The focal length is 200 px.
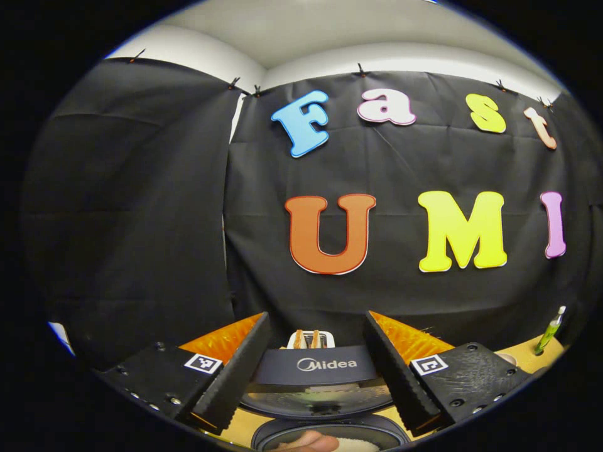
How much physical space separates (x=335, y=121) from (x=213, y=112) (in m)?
0.543

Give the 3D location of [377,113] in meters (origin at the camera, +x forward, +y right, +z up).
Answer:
(0.593, 0.265, 0.479)

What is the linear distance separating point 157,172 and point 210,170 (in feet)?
0.733

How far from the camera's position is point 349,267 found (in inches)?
23.05

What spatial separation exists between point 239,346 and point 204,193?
2.367 ft

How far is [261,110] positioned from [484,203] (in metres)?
1.009

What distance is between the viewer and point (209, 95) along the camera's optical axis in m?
0.657

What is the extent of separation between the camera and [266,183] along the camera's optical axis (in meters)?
0.728

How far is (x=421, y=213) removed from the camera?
0.526 m

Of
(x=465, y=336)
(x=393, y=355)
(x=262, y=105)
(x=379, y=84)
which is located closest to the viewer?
(x=393, y=355)

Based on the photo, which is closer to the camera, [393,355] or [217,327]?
[393,355]

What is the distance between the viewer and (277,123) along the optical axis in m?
0.752

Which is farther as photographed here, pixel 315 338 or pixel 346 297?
pixel 346 297

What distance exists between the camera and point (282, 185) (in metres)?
0.709

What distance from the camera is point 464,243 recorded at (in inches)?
18.01

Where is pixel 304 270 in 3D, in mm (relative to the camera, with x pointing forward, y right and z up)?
(636, 9, -163)

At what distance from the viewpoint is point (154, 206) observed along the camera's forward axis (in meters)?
0.546

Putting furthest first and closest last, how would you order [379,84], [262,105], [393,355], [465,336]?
[262,105] > [379,84] > [465,336] > [393,355]

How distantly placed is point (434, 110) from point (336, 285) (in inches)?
32.17

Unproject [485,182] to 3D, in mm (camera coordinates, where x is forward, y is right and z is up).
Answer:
(435, 597, 171)

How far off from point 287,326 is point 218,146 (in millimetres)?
850

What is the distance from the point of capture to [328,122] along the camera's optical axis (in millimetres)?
670

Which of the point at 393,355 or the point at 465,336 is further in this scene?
the point at 465,336
